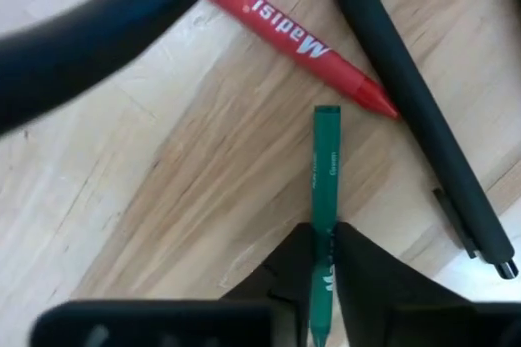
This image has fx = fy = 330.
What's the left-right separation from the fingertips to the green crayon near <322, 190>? Roughly 2 millimetres left.
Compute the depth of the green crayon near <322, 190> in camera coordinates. Estimated at 96 millimetres.
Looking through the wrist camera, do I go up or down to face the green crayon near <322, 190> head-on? Camera frame says up.
